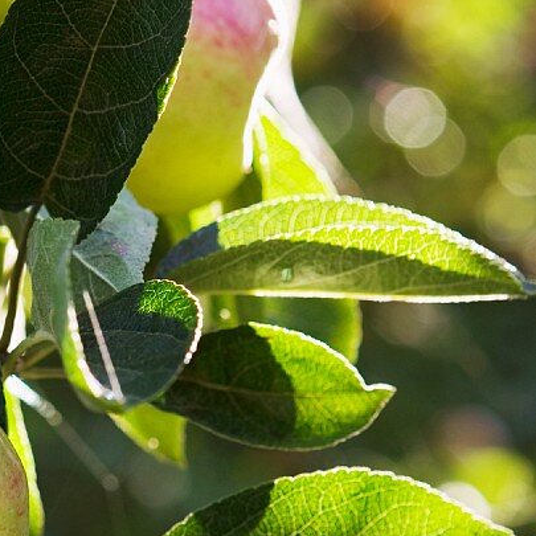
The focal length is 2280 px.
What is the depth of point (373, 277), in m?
0.486
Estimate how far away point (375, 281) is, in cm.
48.6
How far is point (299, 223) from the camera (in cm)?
48.9
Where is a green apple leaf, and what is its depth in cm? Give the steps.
Location: (339, 253)
Opposite edges: (175, 248), (527, 282)
Size in the image = √((527 − 175)² + (282 − 248)²) = 354 px
Real size ≈ 7.5 cm
Depth = focal length × real size ÷ size in the image = 2280 × 7.5 ÷ 354 = 48.3 cm
